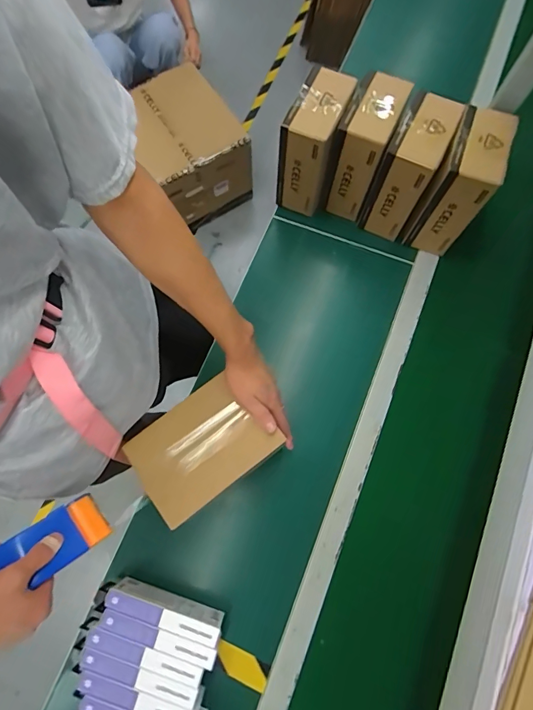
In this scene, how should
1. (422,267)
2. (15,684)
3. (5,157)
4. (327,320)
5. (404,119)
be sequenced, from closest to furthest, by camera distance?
1. (5,157)
2. (404,119)
3. (422,267)
4. (327,320)
5. (15,684)

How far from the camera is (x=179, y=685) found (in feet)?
1.809

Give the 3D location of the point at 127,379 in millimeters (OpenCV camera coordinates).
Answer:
(-176, 31, 494)

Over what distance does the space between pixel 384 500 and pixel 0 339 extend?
594 millimetres

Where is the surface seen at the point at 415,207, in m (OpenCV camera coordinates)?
(0.265, -0.266, 0.739)

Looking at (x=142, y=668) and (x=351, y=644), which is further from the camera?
(x=351, y=644)

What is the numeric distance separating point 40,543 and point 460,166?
768mm

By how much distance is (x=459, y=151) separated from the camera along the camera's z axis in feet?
2.130

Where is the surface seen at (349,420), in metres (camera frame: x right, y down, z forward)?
(0.187, 0.151, 0.928)

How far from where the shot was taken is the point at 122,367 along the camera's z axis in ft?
1.584

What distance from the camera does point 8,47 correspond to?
0.227m

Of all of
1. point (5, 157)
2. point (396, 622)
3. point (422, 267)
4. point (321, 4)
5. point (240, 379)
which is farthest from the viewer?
point (321, 4)

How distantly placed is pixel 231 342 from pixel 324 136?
39.6 centimetres

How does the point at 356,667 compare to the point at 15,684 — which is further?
the point at 15,684

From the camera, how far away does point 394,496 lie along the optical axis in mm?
657

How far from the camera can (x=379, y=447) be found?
695 mm

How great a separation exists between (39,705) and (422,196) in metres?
1.780

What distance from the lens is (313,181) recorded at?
0.744 metres

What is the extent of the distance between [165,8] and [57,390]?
6.408ft

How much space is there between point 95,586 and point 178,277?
1.438 metres

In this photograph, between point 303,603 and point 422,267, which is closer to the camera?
point 303,603

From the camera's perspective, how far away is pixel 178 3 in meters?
1.678

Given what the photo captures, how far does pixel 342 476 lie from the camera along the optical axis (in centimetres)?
75.8
